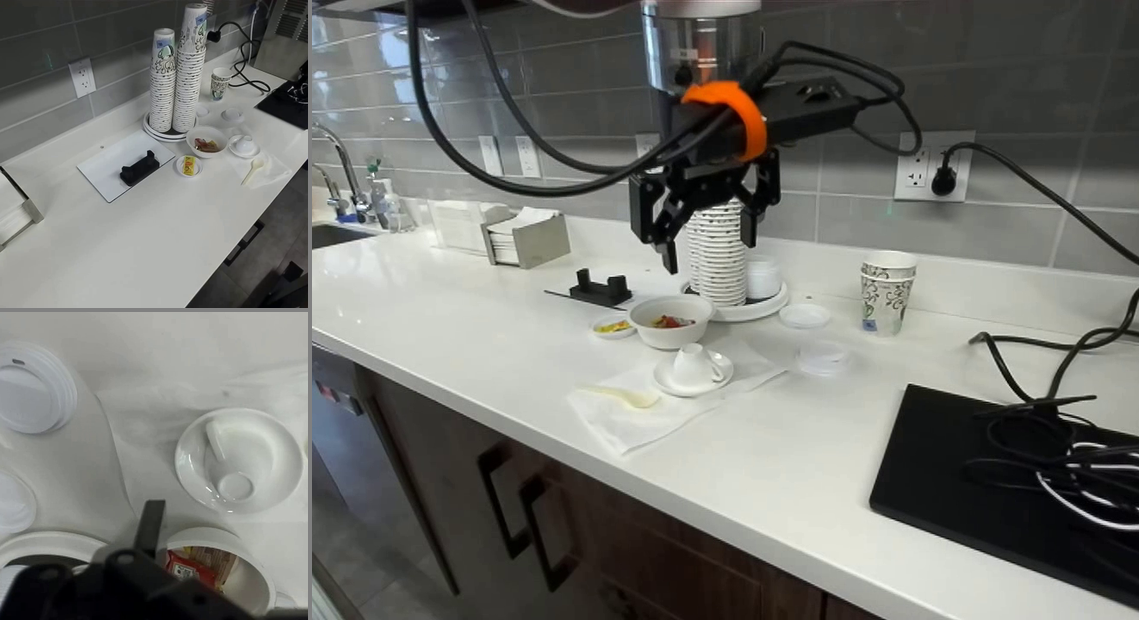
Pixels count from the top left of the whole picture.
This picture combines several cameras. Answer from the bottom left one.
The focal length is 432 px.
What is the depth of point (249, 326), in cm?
34.4
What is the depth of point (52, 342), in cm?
37.3
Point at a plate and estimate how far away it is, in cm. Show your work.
Position in the image: (287, 462)
Endpoints: (174, 461), (302, 461)
Size in pixels = 302 - 174 = 128 px
True size ~ 11.9 cm
Distance from the camera = focal length * true size / size in pixels = 432 * 11.9 / 128 = 40.2 cm
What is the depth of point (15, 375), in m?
0.373
